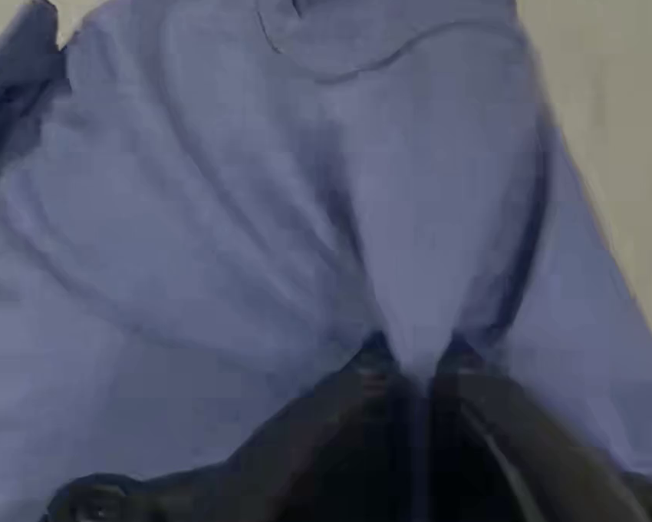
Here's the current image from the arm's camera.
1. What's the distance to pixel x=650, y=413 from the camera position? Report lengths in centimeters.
about 10.0 centimeters
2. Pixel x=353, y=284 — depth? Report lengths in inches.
about 5.2 inches
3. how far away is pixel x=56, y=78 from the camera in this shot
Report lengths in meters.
about 0.214 meters
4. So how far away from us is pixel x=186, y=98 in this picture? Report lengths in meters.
about 0.171 meters
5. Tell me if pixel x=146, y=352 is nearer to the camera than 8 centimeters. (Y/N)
N
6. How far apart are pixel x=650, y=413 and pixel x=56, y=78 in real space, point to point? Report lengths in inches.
about 12.3 inches
